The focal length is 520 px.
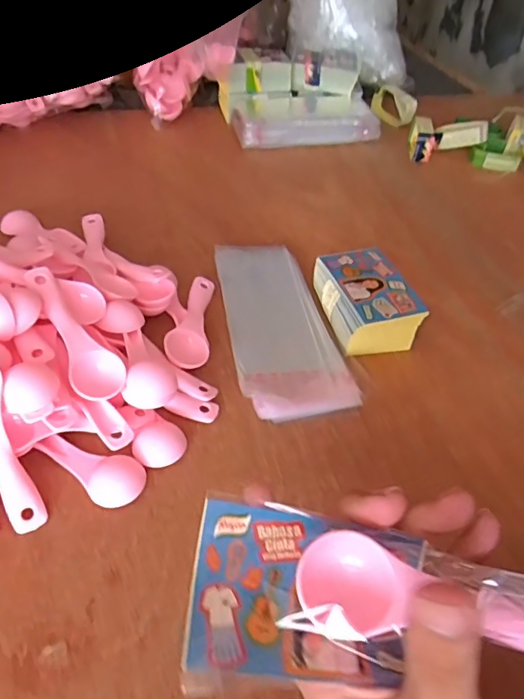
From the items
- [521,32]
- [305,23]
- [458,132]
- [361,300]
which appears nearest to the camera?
[361,300]

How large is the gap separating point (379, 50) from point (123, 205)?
0.49 m

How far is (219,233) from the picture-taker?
57.7 centimetres

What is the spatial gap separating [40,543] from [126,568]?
0.06 metres

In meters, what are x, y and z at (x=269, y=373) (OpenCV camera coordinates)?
(0.006, 0.019, 0.420)

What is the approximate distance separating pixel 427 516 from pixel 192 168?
58.3 cm

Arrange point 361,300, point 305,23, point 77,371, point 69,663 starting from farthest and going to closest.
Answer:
point 305,23 > point 361,300 > point 77,371 > point 69,663

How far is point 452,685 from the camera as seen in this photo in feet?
0.52

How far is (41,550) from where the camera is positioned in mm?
318

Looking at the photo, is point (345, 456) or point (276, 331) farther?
point (276, 331)

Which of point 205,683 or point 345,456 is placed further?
point 345,456

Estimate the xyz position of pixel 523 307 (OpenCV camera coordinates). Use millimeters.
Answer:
(262, -42, 522)

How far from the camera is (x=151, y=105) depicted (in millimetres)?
735

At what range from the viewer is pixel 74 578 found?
1.008 ft

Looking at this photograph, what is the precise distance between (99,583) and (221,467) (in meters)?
0.11

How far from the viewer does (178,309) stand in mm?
468

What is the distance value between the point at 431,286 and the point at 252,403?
252mm

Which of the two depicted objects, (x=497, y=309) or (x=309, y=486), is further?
(x=497, y=309)

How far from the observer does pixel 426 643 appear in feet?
0.53

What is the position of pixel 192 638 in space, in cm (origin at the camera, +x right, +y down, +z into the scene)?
(-2.4, 10.1, 18.3)

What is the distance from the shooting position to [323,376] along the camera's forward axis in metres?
0.42

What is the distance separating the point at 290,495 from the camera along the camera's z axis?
355 millimetres

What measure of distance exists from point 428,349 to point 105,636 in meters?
0.33
